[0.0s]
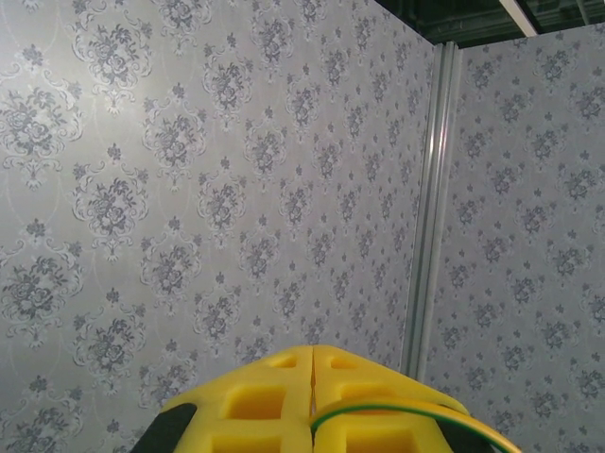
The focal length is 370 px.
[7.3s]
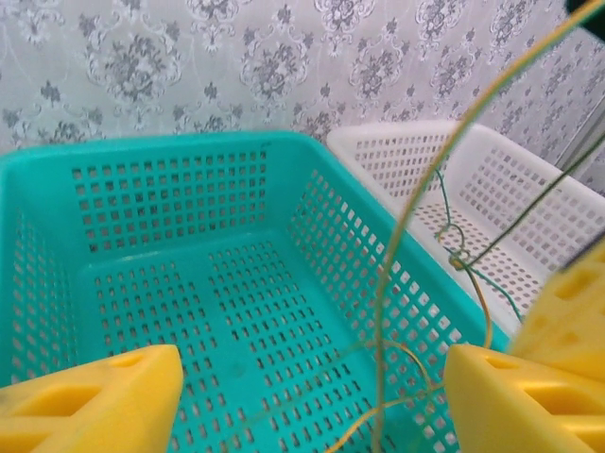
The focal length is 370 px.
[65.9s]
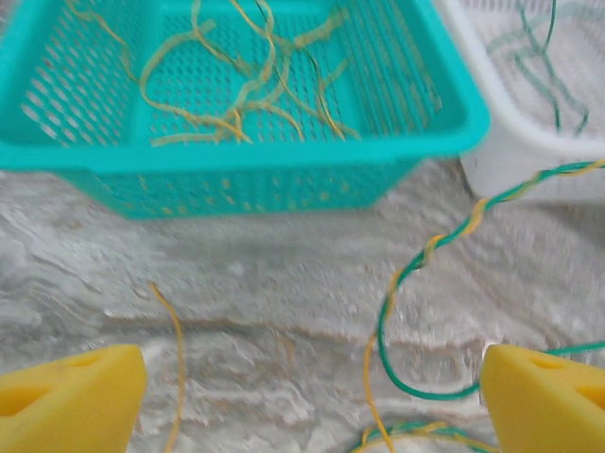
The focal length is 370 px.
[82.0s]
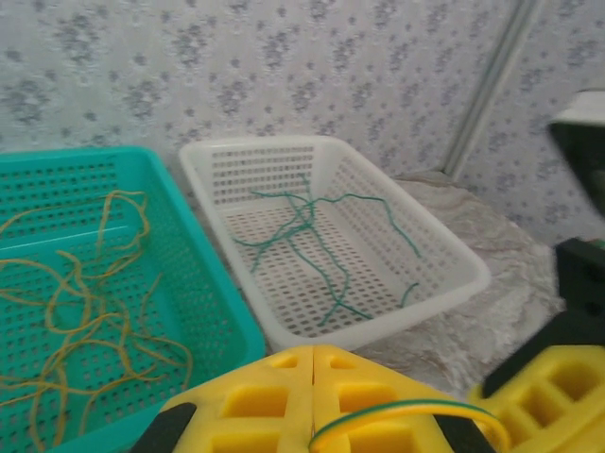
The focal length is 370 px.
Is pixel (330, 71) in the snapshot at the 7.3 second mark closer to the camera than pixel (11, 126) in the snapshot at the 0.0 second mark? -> no
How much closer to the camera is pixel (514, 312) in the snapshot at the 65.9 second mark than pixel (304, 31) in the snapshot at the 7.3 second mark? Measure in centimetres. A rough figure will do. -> 7 centimeters
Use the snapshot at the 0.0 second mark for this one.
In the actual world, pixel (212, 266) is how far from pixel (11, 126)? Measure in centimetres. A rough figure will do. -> 22 centimeters
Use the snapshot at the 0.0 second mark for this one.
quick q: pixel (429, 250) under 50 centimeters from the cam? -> no
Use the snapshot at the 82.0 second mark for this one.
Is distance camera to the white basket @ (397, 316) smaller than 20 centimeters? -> no
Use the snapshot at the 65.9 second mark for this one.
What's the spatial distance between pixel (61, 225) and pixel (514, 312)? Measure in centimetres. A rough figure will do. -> 32 centimeters
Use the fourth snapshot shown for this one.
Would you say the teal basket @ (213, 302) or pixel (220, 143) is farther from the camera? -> pixel (220, 143)
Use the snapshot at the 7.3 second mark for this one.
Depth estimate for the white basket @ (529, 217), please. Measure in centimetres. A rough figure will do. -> 45 centimeters
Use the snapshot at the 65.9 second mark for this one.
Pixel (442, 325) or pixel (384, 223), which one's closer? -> pixel (442, 325)
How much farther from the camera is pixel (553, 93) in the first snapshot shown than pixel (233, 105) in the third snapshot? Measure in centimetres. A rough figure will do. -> 29 centimeters
